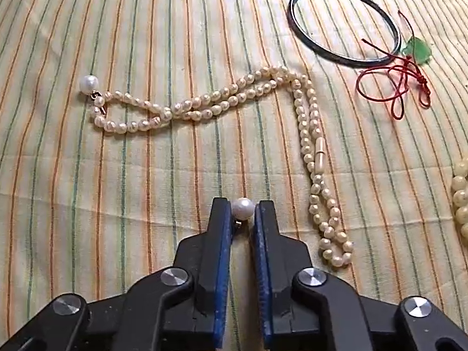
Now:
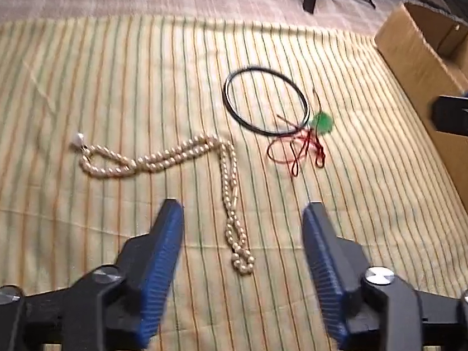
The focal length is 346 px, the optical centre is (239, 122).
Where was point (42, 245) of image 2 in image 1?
[36, 240]
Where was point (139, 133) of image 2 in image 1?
[175, 71]
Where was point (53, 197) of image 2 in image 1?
[51, 168]
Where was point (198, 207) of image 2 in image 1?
[267, 170]
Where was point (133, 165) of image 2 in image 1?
[167, 115]
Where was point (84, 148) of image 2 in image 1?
[96, 97]
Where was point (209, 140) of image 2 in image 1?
[277, 74]
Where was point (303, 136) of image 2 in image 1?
[399, 66]
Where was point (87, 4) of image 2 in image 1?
out of view
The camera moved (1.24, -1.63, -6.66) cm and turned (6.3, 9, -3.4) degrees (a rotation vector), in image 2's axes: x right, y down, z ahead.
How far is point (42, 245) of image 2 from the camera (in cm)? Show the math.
Same point in image 1: (36, 240)
Lens distortion: too large to triangulate
Estimated depth ≈ 15.3 cm
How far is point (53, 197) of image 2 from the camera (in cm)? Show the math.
Same point in image 1: (51, 168)
Lens distortion: too large to triangulate
Estimated depth ≈ 17.1 cm
